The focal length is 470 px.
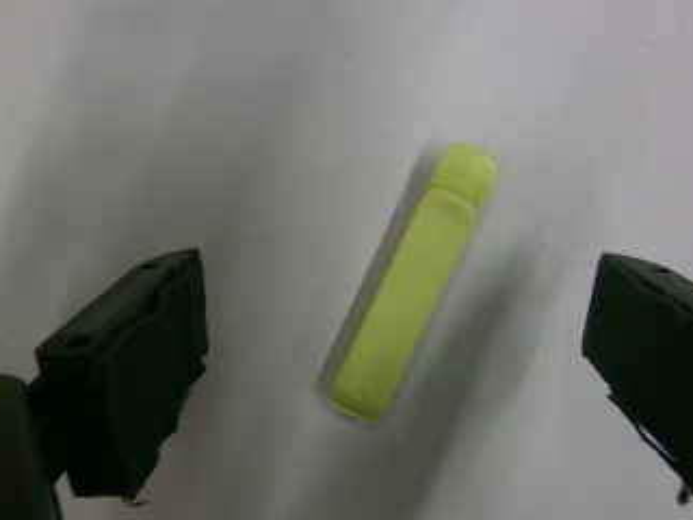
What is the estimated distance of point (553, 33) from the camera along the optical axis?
0.114m

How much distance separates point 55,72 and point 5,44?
0.014 meters

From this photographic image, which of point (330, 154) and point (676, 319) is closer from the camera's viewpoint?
point (676, 319)

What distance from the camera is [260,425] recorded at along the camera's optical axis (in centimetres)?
12.0

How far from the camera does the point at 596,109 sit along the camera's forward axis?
0.376 ft

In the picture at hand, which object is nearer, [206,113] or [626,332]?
[626,332]

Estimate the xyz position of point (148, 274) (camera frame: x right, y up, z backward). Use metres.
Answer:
(-0.035, -0.003, -0.084)

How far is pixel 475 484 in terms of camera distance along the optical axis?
0.392 ft

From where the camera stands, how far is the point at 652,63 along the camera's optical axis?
11.4 centimetres

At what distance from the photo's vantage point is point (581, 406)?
11.8 centimetres

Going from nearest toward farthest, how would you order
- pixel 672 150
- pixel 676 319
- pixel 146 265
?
pixel 676 319 → pixel 146 265 → pixel 672 150

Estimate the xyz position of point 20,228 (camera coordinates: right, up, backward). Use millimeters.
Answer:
(-82, 8, -119)

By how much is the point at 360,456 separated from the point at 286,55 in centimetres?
10.2

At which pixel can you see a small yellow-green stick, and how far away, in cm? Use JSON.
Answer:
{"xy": [412, 284], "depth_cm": 10.8}

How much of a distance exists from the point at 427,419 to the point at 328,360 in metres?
0.029

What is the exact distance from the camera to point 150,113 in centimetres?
11.7

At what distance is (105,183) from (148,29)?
0.039 m

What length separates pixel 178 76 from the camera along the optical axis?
0.116 metres
